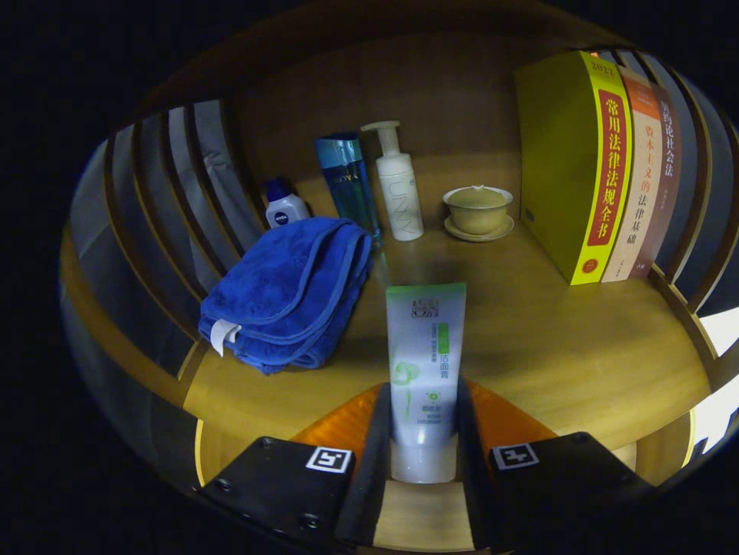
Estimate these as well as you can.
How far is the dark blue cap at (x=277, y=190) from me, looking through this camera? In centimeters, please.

37.4 centimeters

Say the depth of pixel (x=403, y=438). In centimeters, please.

10.9 centimeters

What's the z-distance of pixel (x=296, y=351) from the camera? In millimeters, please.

197 millimeters

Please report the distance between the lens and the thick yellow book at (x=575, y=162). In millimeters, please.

158 millimeters

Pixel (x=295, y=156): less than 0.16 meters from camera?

No

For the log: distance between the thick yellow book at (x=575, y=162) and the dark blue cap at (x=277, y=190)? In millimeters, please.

409 millimeters

